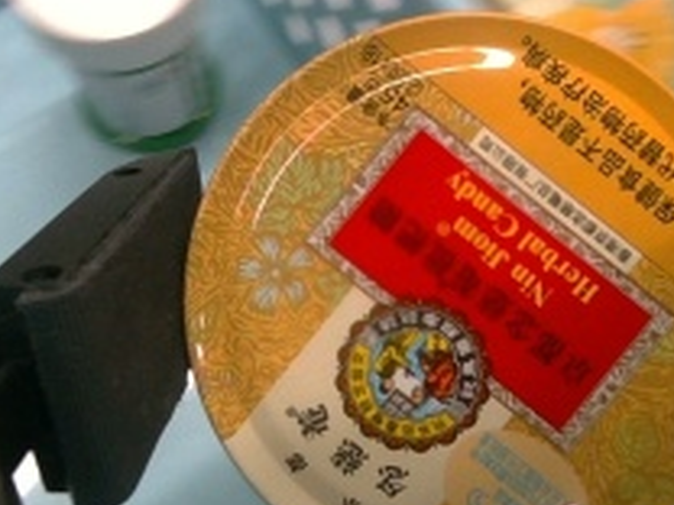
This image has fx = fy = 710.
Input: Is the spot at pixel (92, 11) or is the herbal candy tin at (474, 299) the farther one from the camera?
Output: The spot at pixel (92, 11).
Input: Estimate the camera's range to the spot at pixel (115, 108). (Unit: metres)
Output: 0.189 metres.
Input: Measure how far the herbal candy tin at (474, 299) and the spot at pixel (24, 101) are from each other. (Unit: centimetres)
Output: 17.8 centimetres.
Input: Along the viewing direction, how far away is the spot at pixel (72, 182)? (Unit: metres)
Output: 0.204 metres.
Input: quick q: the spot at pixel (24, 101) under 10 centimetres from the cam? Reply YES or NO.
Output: NO.
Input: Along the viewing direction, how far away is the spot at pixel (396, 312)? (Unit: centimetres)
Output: 7.5 centimetres.
